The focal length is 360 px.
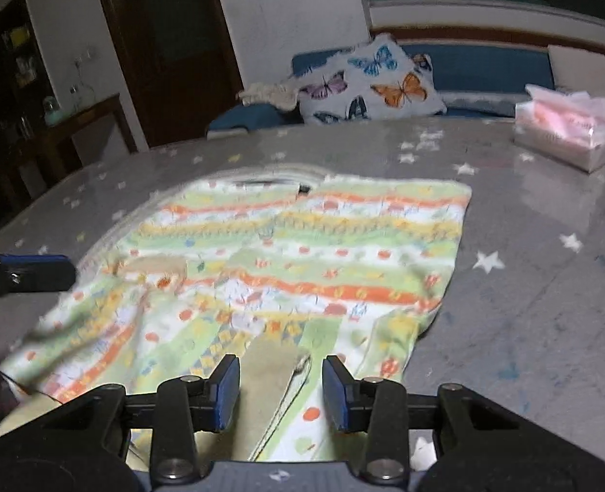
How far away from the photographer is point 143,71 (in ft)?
7.229

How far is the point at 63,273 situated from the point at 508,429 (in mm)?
224

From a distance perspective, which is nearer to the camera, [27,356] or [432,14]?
[27,356]

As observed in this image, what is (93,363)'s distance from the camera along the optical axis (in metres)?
0.197

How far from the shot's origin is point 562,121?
0.343 meters

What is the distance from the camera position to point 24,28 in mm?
2041

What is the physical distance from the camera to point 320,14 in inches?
67.10

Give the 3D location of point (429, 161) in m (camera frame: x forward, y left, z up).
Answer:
(0.399, -0.149, 0.101)

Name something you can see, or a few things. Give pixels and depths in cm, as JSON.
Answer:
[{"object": "patterned garment", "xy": [289, 256], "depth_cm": 28.9}]

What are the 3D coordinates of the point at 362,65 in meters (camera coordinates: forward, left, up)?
(1.483, -0.279, 0.823)

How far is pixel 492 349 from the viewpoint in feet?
0.589

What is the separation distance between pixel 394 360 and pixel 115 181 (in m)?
0.601

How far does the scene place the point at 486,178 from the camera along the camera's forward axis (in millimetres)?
346

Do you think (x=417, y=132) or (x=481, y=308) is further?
(x=417, y=132)

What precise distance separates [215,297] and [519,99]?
1.882 metres

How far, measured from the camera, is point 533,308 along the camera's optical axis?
196 millimetres

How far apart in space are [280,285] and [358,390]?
164 mm

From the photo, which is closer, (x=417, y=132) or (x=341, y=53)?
(x=417, y=132)
